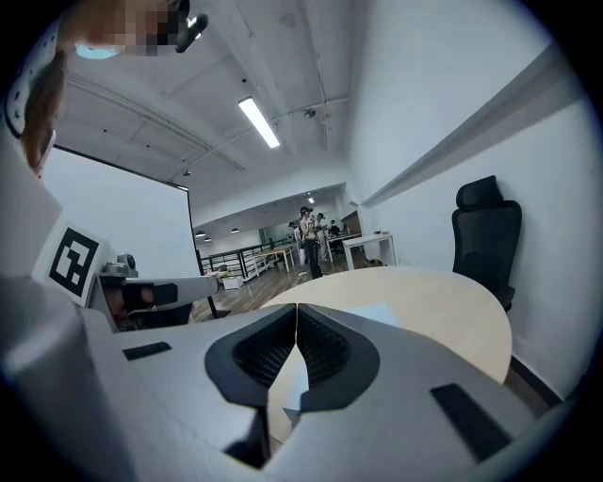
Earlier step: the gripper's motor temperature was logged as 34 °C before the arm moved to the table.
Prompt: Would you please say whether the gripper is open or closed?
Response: The gripper looks closed, or very nearly so, as its dark fingertips meet at the front.

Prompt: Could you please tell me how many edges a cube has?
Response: Twelve edges.

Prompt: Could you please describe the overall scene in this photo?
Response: This is a wide, fisheye view of a bright indoor workspace with white walls and a pale ceiling. A rounded, light wood-coloured table stands in front of the camera, with a black mesh-backed chair to its right. Further back, there are people standing near more tables and a railing.

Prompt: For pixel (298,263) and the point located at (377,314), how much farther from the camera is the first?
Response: 4.99 m

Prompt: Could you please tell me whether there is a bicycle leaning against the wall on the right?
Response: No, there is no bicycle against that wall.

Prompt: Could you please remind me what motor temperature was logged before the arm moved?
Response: The logged motor temperature was 34 °C.

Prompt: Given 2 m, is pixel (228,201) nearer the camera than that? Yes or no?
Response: No

